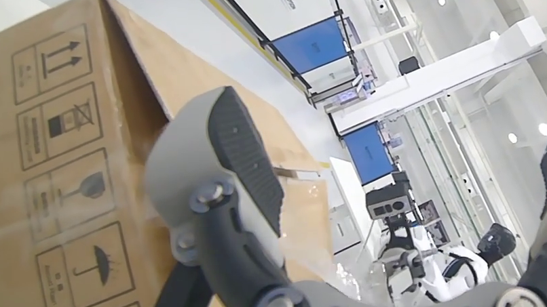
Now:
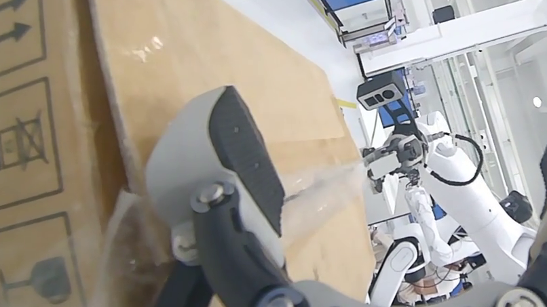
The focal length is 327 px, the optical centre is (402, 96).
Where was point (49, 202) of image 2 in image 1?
[94, 144]
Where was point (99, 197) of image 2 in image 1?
[125, 144]
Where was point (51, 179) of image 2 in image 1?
[95, 132]
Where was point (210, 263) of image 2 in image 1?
on the gripper
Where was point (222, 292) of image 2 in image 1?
on the gripper
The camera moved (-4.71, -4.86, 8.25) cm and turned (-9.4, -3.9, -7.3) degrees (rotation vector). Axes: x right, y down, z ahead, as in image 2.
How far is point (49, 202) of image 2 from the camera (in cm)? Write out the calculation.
Match in image 1: (94, 144)
Lens distortion: too large to triangulate
Depth: about 8.0 cm
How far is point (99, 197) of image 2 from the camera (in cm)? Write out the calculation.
Match in image 1: (125, 144)
Lens distortion: too large to triangulate
Depth: about 8.2 cm
